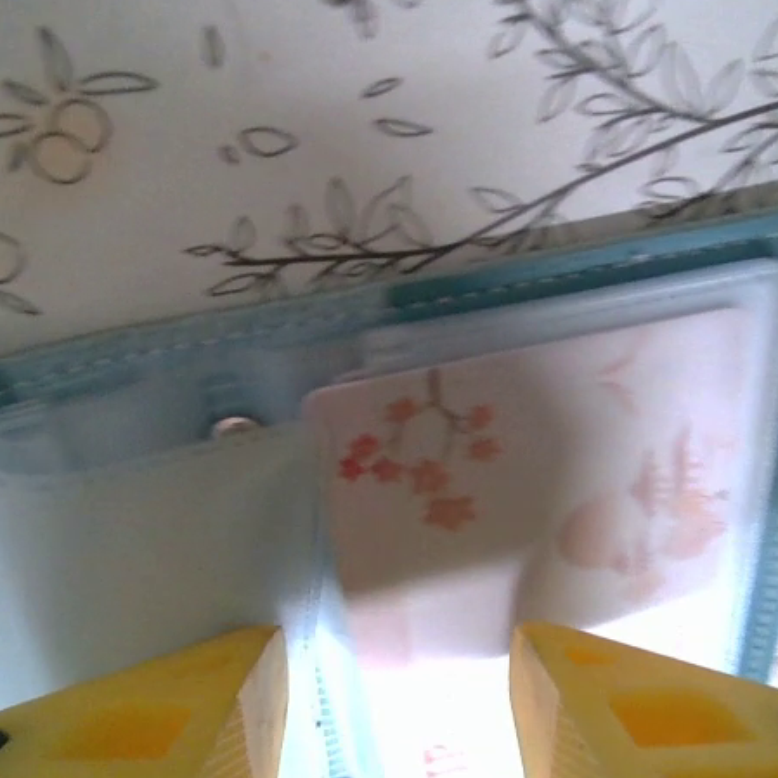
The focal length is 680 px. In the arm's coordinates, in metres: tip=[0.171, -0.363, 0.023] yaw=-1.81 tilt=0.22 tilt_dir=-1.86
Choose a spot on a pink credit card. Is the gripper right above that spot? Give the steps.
Pink credit card: pixel (525, 489)
Where the gripper would land: (399, 637)
Error right in the picture ≈ 0.017 m
Error up in the picture ≈ 0.023 m
Picture right, in the arm's axes = (cos(yaw), sin(yaw)) = (cos(-1.81), sin(-1.81)) = (-0.237, -0.972)
Picture up, in the arm's axes = (-sin(yaw), cos(yaw)) = (0.972, -0.237)
Move = error right * picture right + error up * picture up = 0.017 * (-0.237, -0.972) + 0.023 * (0.972, -0.237) = (0.018, -0.022) m
New position = tip + move = (0.171, -0.363) + (0.018, -0.022) = (0.189, -0.385) m
Length of the move = sqrt(0.018^2 + (-0.022)^2) = 0.028 m
Lined up (within 0.02 m)? 0.028 >= 0.02, so no
